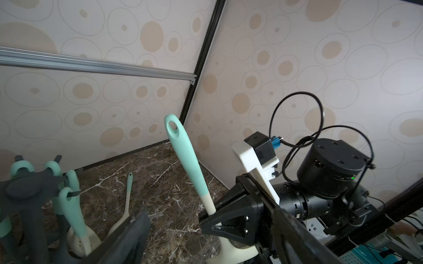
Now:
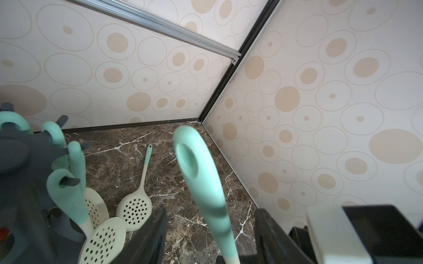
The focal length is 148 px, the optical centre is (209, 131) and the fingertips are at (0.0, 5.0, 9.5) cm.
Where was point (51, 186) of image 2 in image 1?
[62, 198]
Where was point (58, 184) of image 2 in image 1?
[66, 197]
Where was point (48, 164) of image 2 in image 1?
[56, 186]
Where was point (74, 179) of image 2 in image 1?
[75, 192]
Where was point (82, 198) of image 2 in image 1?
[80, 212]
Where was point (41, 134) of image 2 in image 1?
[44, 171]
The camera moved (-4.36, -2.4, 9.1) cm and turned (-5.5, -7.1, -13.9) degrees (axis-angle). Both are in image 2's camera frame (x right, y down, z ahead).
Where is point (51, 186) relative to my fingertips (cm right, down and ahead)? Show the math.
Match in image 1: (62, 198)
Lens distortion: small
Corrected for the turn = (62, 198) rotated by (5.5, 7.1, 13.9) degrees = (89, 146)
Parallax in y = 146 - 186 = -40 px
Pixels from centre = 146 - 131 = 15 px
Depth = (focal length * move down - pixels from centre * move ahead) / parallax = (148 * (-2.4) - 15 * 9.1) / (-40) = (-355.2 - 136.5) / (-40) = -491.7 / (-40) = 12.3 cm
Right of the camera: about -13.2 cm
Down from the camera: about 4.3 cm
Offset = (right, down, depth) - fingertips = (-13.2, 4.3, 12.3) - (0.0, 5.0, 9.5) = (-13.2, -0.7, 2.8) cm
Between the fingers? no
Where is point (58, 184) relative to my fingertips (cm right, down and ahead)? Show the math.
Match in image 1: (66, 197)
Lens distortion: small
Corrected for the turn = (66, 197) rotated by (5.5, 7.1, 13.9) degrees = (92, 146)
Parallax in y = 146 - 184 = -38 px
Pixels from centre = 146 - 131 = 15 px
Depth = (focal length * move down - pixels from centre * move ahead) / parallax = (148 * (-2.4) - 15 * 9.1) / (-38) = (-355.2 - 136.5) / (-38) = -491.7 / (-38) = 12.9 cm
Right of the camera: about -13.2 cm
Down from the camera: about 4.4 cm
Offset = (right, down, depth) - fingertips = (-13.2, 4.4, 12.9) - (0.0, 5.0, 9.5) = (-13.2, -0.6, 3.4) cm
Between the fingers? no
